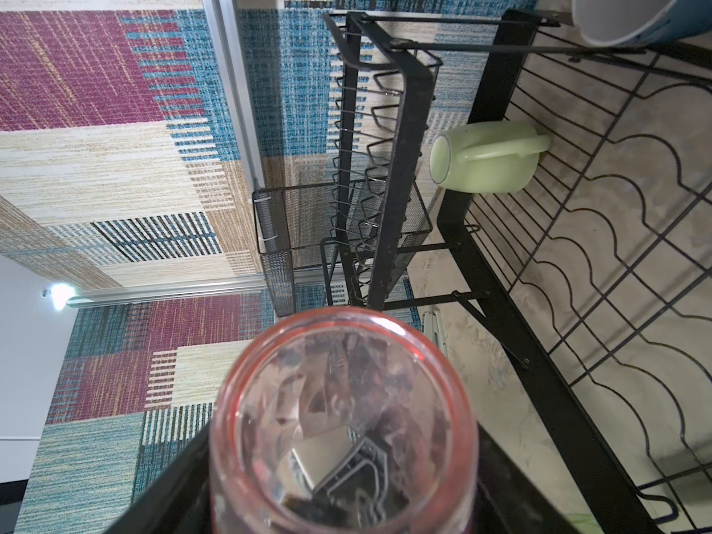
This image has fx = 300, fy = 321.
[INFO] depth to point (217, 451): 6.4 cm
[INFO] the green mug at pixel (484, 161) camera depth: 36.4 cm
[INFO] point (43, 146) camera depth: 41.7 cm
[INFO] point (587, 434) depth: 32.4 cm
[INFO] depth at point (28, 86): 35.3 cm
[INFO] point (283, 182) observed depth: 59.4 cm
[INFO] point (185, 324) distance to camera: 80.8 cm
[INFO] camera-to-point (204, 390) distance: 74.4 cm
